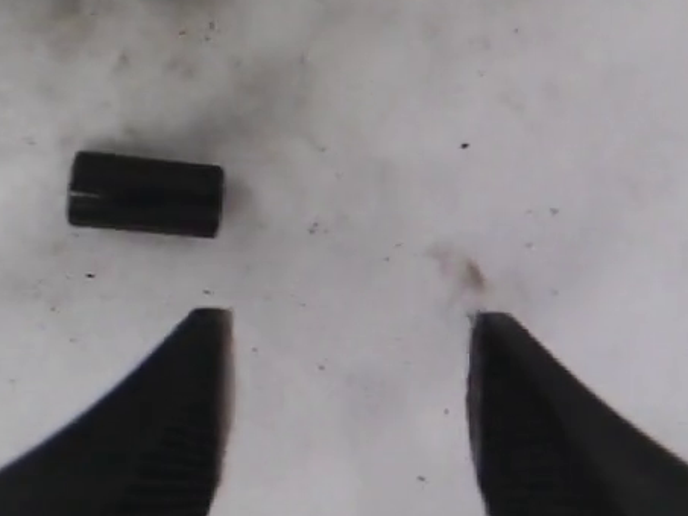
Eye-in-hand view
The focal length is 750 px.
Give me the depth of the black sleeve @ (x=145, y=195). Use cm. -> 17.2cm
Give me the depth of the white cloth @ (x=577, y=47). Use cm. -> 22.4cm
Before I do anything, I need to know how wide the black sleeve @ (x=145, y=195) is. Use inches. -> 0.7in
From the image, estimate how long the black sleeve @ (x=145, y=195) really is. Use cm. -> 3.4cm
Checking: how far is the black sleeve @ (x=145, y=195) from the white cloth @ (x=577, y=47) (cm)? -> 13.3cm
